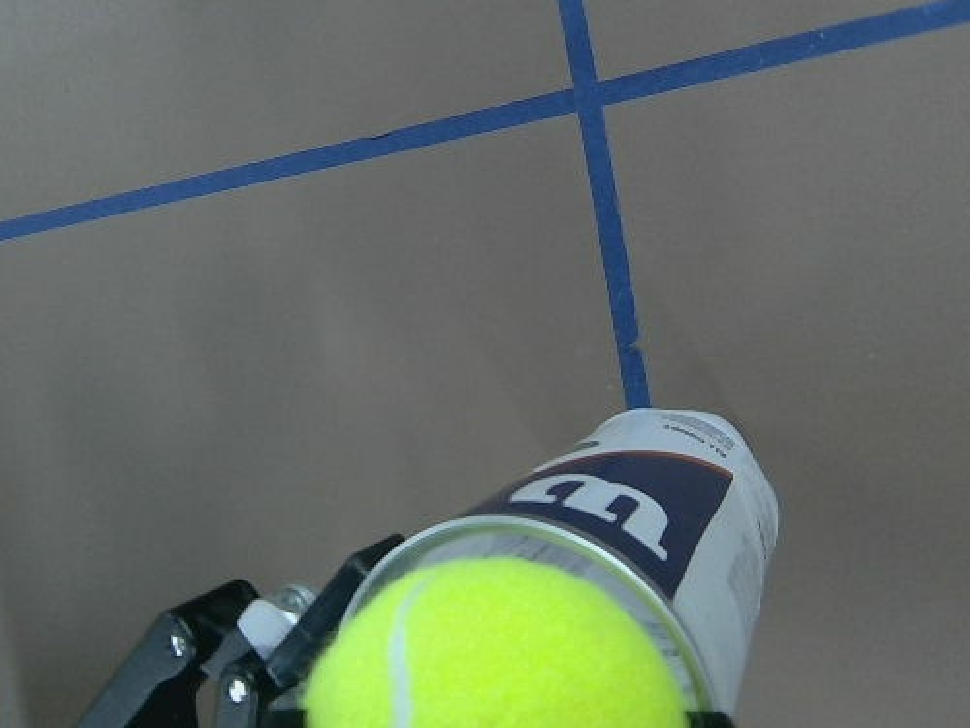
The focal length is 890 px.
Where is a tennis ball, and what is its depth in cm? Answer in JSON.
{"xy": [478, 643], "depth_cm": 13.0}
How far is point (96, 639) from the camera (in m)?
0.482
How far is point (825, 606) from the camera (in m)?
0.345
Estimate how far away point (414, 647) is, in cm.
13.1
